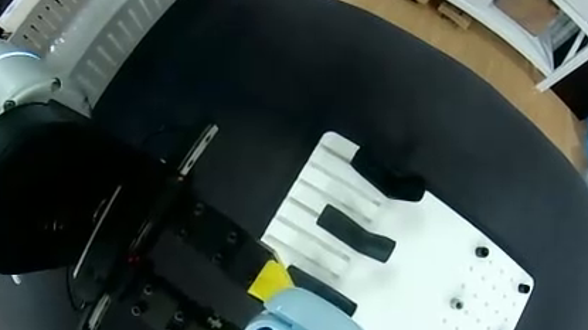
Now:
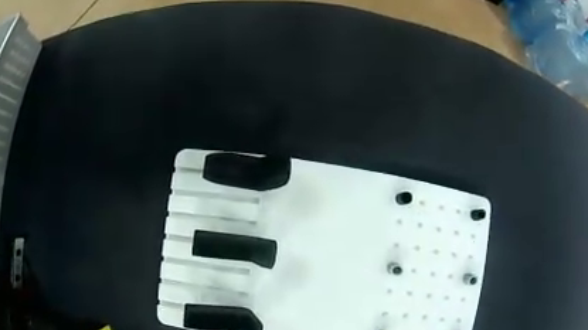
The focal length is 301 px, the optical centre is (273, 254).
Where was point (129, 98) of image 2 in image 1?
[290, 63]
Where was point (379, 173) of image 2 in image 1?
[469, 223]
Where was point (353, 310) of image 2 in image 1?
[414, 324]
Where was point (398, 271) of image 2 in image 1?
[457, 307]
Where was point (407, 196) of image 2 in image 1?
[484, 252]
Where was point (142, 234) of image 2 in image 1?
[260, 186]
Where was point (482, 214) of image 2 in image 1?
[526, 290]
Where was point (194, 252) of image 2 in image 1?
[318, 223]
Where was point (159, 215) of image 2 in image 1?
[287, 177]
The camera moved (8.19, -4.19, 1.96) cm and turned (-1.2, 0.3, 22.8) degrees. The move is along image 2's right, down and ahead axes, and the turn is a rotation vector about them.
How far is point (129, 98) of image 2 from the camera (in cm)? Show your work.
Match in image 1: (290, 63)
Lens distortion: too large to triangulate
Depth ≈ 25.1 cm
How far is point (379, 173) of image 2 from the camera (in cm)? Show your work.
Match in image 1: (469, 223)
Lens distortion: too large to triangulate
Depth ≈ 23.5 cm
